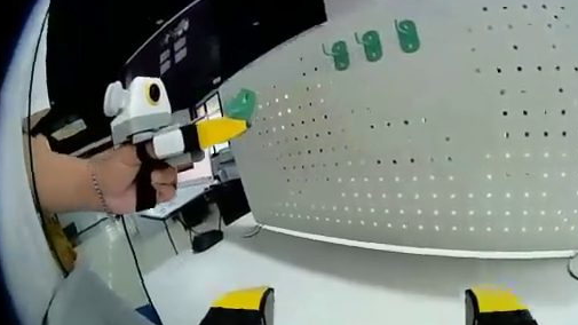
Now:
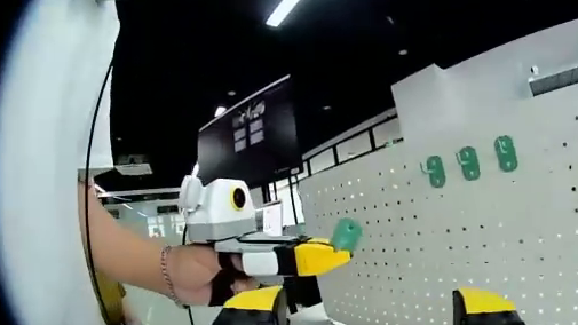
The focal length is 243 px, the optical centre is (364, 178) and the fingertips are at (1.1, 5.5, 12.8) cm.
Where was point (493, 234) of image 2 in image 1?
[398, 112]
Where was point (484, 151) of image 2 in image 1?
[387, 35]
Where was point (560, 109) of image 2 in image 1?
out of view
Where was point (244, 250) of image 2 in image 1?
[155, 134]
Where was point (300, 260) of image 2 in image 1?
[201, 133]
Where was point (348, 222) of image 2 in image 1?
[244, 94]
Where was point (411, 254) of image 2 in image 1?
[321, 139]
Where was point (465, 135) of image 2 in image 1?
[368, 21]
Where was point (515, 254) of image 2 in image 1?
[421, 132]
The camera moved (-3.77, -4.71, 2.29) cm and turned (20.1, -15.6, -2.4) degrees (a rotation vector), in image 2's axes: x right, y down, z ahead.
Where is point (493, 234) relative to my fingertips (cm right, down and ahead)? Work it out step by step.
Match in image 1: (398, 112)
Lens distortion: too large to triangulate
Estimated depth ≈ 27.5 cm
Right of the camera ≈ 16.7 cm
Down from the camera ≈ 7.2 cm
From the fingertips = (right, down, depth) − fingertips = (16.7, 7.2, 27.5) − (1.1, 5.5, 12.8) = (15.6, 1.7, 14.7) cm
If I closed now, would that point be between the fingertips? no
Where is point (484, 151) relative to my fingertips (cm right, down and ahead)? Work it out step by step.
Match in image 1: (387, 35)
Lens distortion: too large to triangulate
Estimated depth ≈ 28.1 cm
Right of the camera ≈ 15.4 cm
Down from the camera ≈ -3.4 cm
From the fingertips = (right, down, depth) − fingertips = (15.4, -3.4, 28.1) − (1.1, 5.5, 12.8) = (14.3, -8.9, 15.3) cm
If I closed now, would that point be between the fingertips? no
